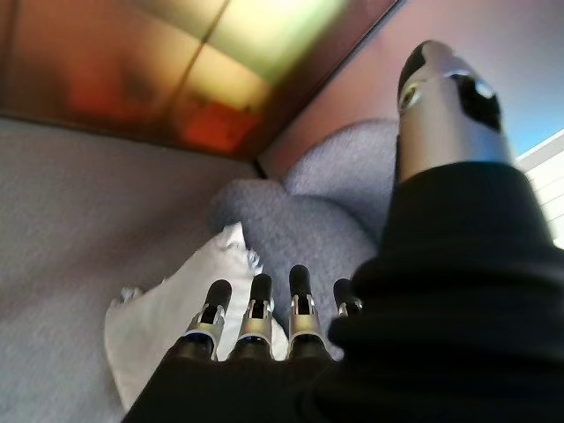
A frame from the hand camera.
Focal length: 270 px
pixel [43, 385] z distance from camera = 49.9 centimetres
pixel [289, 63] distance from viewpoint = 110.1 centimetres
camera range to pixel [249, 153] = 148.7 centimetres
lens-to-pixel [91, 359] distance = 57.3 centimetres
estimated depth of pixel [164, 344] = 50.7 centimetres
range to pixel [464, 29] = 97.2 centimetres
viewer distance to pixel [356, 92] = 122.0 centimetres
